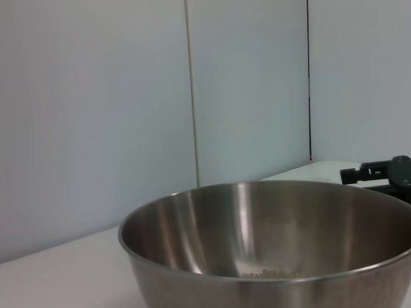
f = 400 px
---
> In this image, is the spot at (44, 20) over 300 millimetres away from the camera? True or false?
True
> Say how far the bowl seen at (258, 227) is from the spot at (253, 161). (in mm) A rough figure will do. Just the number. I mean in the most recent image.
423
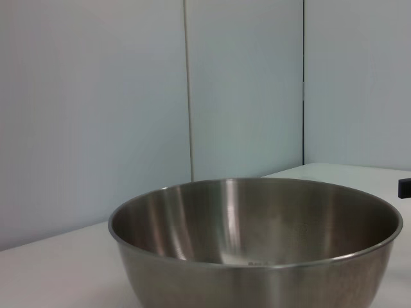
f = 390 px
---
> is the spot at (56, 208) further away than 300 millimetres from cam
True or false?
True
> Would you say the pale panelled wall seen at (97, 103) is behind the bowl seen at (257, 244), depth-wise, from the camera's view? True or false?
True
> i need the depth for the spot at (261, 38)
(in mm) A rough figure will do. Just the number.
805
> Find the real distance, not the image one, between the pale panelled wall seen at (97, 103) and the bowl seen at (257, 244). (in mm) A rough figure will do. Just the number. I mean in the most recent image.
314
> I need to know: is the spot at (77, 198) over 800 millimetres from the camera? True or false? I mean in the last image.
False
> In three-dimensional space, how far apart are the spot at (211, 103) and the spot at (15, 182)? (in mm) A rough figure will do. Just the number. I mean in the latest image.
363
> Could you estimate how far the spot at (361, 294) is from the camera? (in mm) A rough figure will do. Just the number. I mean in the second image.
228
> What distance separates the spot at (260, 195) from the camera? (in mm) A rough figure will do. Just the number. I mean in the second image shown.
401
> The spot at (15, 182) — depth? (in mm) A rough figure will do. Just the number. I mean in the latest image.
500
